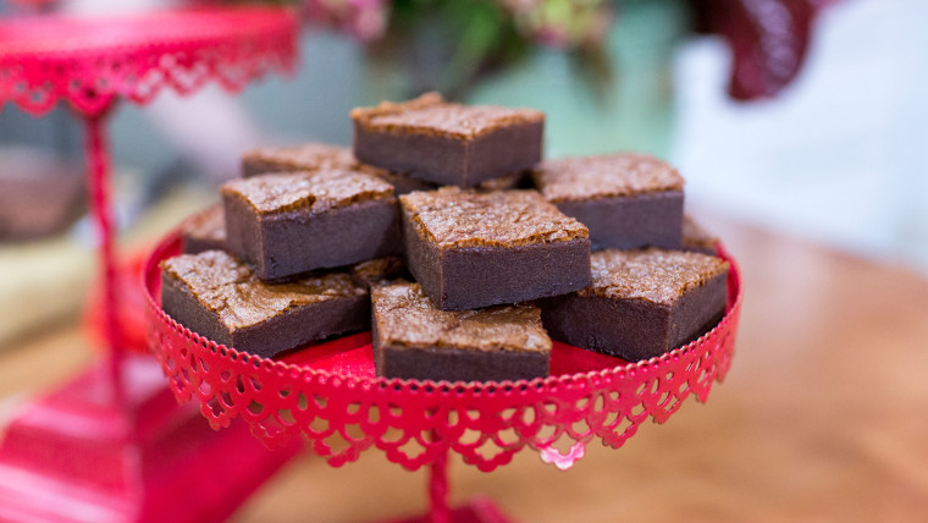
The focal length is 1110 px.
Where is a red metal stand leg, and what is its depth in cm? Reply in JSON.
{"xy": [105, 240], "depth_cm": 47.0}
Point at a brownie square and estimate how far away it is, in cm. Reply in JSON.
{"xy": [259, 304], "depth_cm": 33.3}
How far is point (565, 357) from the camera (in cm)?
34.0
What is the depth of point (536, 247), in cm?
32.7
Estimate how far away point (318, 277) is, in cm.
35.6
